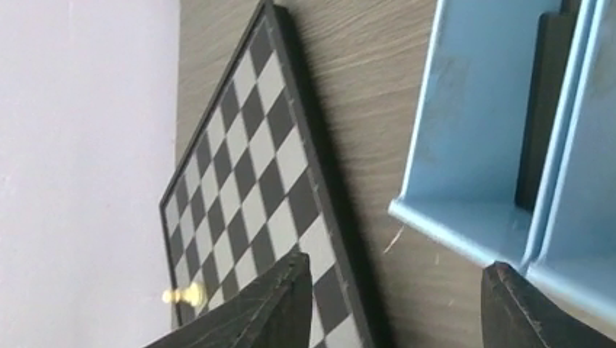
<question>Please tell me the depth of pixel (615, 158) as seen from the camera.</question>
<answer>The depth is 0.188 meters.</answer>
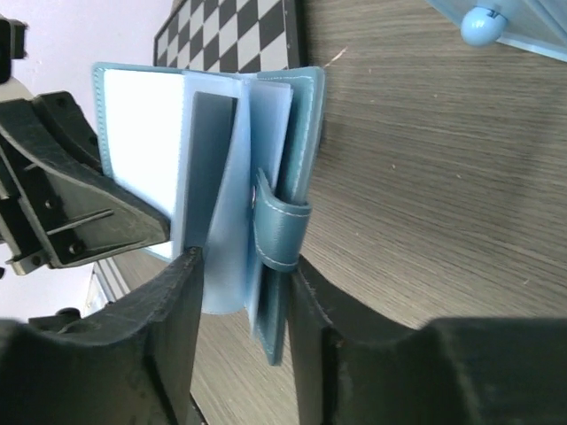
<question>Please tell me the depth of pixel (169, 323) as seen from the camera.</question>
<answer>The depth is 0.082 meters.</answer>
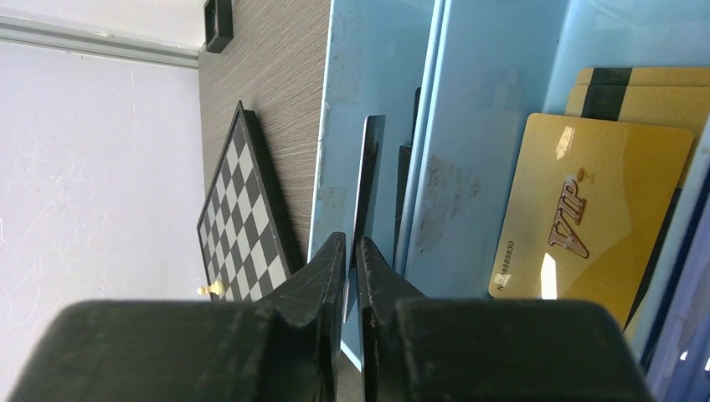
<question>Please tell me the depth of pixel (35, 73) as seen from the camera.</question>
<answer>The depth is 0.580 meters.</answer>
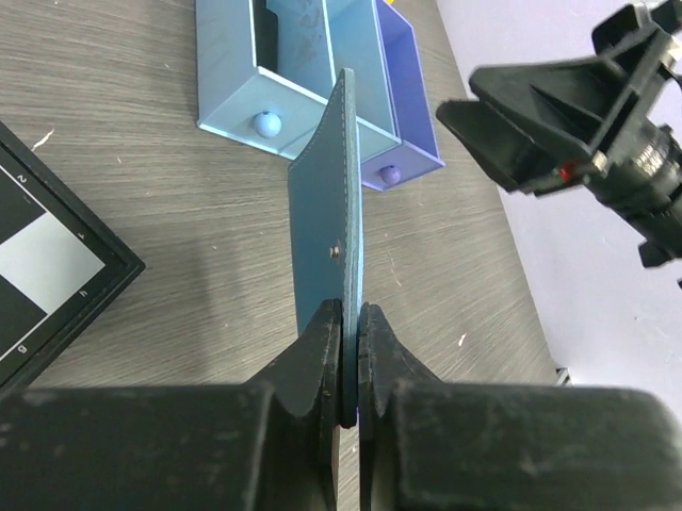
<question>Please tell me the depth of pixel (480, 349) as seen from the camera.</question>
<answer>The depth is 0.562 meters.</answer>
